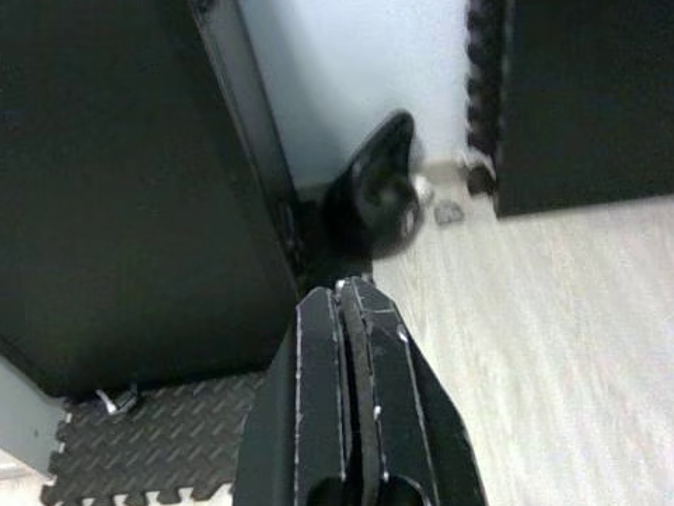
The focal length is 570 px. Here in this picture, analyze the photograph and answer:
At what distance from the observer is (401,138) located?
1.008m

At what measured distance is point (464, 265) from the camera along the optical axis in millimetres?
1059

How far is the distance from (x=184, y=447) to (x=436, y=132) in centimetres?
70.1

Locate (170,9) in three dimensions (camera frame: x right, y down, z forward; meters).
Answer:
(-0.144, -0.212, 0.485)

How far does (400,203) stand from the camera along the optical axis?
1030mm

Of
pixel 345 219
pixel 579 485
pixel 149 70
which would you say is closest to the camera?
pixel 149 70

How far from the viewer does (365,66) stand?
95.6cm

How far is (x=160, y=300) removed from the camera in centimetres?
79.5

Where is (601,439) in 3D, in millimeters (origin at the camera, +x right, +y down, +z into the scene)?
(370, 260, 835)

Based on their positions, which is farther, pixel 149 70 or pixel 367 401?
pixel 149 70

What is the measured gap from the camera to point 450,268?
1.062 metres

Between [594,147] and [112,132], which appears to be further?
[594,147]

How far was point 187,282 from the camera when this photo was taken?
770 mm

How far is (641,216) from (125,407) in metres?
0.953

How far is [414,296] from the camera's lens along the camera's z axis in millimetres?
1041

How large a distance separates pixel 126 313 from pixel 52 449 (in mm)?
339

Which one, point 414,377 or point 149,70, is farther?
point 149,70

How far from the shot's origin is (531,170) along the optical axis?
1.002 m

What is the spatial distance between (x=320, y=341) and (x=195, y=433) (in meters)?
0.894

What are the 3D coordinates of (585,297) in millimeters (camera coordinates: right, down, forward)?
(405, 72, 973)

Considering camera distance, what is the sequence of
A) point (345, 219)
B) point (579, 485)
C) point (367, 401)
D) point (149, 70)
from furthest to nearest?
point (345, 219)
point (579, 485)
point (149, 70)
point (367, 401)

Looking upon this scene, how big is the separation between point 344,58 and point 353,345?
0.922 m

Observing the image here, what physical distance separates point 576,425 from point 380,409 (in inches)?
34.57
